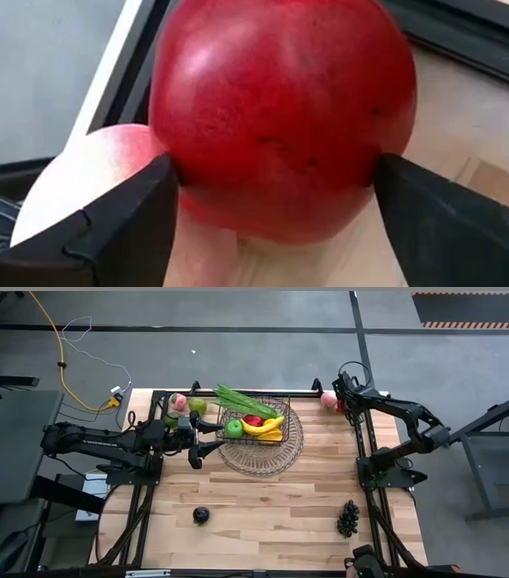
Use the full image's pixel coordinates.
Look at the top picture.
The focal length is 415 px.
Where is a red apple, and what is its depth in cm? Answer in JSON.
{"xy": [282, 100], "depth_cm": 9.1}
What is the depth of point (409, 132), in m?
0.111
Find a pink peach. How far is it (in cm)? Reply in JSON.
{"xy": [99, 161], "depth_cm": 12.1}
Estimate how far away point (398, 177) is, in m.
0.093
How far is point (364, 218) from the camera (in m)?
0.156
